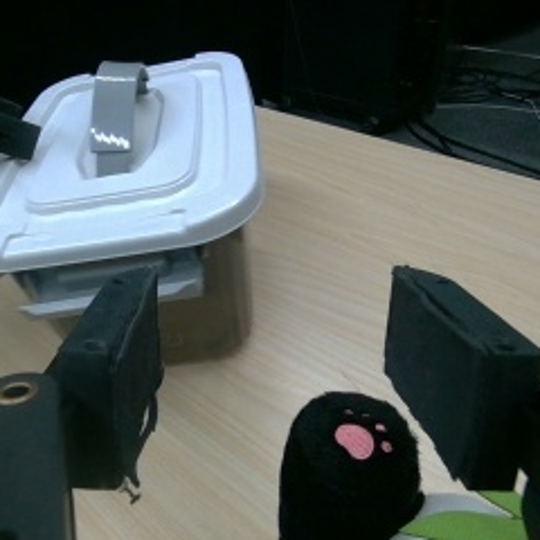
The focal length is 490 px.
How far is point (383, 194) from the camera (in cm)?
47.3
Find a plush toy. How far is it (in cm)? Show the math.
Location: (349, 464)
Edge pixels: (282, 465), (417, 465)
Apparent size = 417 - 282 = 135 px
Physical size ≈ 4.6 cm
Distance from the camera = focal length × physical size / apparent size = 490 × 4.6 / 135 = 16.7 cm
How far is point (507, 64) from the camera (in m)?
2.150
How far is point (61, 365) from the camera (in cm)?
7.0
